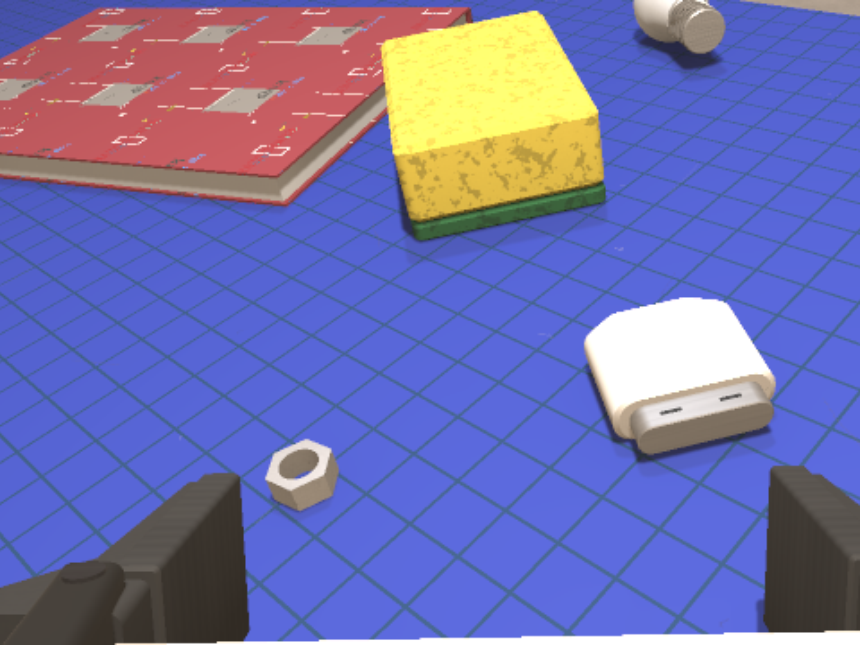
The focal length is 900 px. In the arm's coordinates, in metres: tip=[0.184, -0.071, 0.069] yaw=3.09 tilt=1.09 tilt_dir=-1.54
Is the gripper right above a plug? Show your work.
Plug: pixel (679, 375)
Where the gripper would land if lowered straight down: below the image
Gap right in the image ≈ 0.034 m
Gap up in the image ≈ 0.054 m
Image right, in the arm's axes = (cos(yaw), sin(yaw)) = (cos(3.09), sin(3.09)) = (-0.999, 0.052)
Image up, in the arm's axes = (-sin(yaw), cos(yaw)) = (-0.052, -0.999)
Move = gap right × image right + gap up × image up = 0.034 × (-0.999, 0.052) + 0.054 × (-0.052, -0.999) = (-0.037, -0.052) m
New position = tip + move = (0.184, -0.071) + (-0.037, -0.052) = (0.147, -0.123) m
Length of the move = √((-0.037)² + (-0.052)²) = 0.064 m
Lined up (within 0.02 m)? 0.064 ≥ 0.02, so no
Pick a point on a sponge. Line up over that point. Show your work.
Sponge: pixel (490, 126)
Where the gripper would land if lowered straight down: below the image
Gap right in the image ≈ -0.003 m
Gap up in the image ≈ 0.145 m
Image right, in the arm's axes = (cos(yaw), sin(yaw)) = (cos(3.09), sin(3.09)) = (-0.999, 0.052)
Image up, in the arm's axes = (-sin(yaw), cos(yaw)) = (-0.052, -0.999)
Move = gap right × image right + gap up × image up = -0.003 × (-0.999, 0.052) + 0.145 × (-0.052, -0.999) = (-0.005, -0.145) m
New position = tip + move = (0.184, -0.071) + (-0.005, -0.145) = (0.179, -0.216) m
Length of the move = √((-0.005)² + (-0.145)²) = 0.145 m
Lined up already (within 0.02 m)? 0.145 ≥ 0.02, so no
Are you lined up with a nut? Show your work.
Nut: pixel (296, 466)
Where the gripper would land if lowered straight down: below the image
Gap right in the image ≈ -0.051 m
Gap up in the image ≈ 0.049 m
Image right, in the arm's axes = (cos(yaw), sin(yaw)) = (cos(3.09), sin(3.09)) = (-0.999, 0.052)
Image up, in the arm's axes = (-sin(yaw), cos(yaw)) = (-0.052, -0.999)
Move = gap right × image right + gap up × image up = -0.051 × (-0.999, 0.052) + 0.049 × (-0.052, -0.999) = (0.048, -0.052) m
New position = tip + move = (0.184, -0.071) + (0.048, -0.052) = (0.232, -0.123) m
Length of the move = √(0.048² + (-0.052)²) = 0.071 m
Lined up (within 0.02 m)? 0.071 ≥ 0.02, so no
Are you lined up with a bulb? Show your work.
Bulb: pixel (681, 22)
Where the gripper would land if lowered straight down: below the image
Gap right in the image ≈ 0.064 m
Gap up in the image ≈ 0.238 m
Image right, in the arm's axes = (cos(yaw), sin(yaw)) = (cos(3.09), sin(3.09)) = (-0.999, 0.052)
Image up, in the arm's axes = (-sin(yaw), cos(yaw)) = (-0.052, -0.999)
Move = gap right × image right + gap up × image up = 0.064 × (-0.999, 0.052) + 0.238 × (-0.052, -0.999) = (-0.076, -0.234) m
New position = tip + move = (0.184, -0.071) + (-0.076, -0.234) = (0.108, -0.305) m
Length of the move = √((-0.076)² + (-0.234)²) = 0.246 m
Lined up (within 0.02 m)? 0.246 ≥ 0.02, so no
